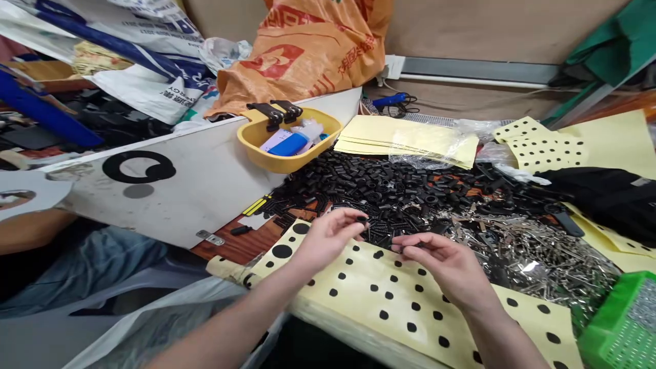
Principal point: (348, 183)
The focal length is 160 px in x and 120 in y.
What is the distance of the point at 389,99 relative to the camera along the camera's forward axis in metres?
0.700

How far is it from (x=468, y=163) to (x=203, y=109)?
0.953 m

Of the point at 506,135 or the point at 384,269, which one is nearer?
the point at 384,269

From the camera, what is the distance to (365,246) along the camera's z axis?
1.050 feet

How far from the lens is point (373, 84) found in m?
0.774

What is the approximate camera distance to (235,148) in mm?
295

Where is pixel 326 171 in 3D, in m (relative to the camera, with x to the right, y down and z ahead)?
(-0.070, -0.049, 0.516)

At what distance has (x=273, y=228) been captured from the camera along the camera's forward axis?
0.364 m

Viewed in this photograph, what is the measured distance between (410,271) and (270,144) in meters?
0.403

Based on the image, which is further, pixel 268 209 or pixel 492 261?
pixel 268 209

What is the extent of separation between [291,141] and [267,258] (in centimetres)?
28.7

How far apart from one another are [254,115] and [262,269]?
1.184 ft

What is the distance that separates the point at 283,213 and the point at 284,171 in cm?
15.9

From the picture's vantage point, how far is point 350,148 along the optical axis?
0.605 meters

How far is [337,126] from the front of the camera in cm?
40.1

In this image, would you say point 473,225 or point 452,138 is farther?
point 452,138

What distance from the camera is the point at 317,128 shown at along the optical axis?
1.236 ft

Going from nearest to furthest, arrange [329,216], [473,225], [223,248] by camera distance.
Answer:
[329,216] → [223,248] → [473,225]

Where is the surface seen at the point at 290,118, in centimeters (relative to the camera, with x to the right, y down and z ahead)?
(-12.9, -18.7, 35.6)

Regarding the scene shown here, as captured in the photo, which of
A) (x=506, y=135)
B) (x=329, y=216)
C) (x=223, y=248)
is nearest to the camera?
(x=329, y=216)

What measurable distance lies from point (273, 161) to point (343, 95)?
0.480m

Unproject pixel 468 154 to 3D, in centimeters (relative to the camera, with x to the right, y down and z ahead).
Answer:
(38.0, -11.9, 51.7)

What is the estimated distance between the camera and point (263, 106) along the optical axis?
30.3cm
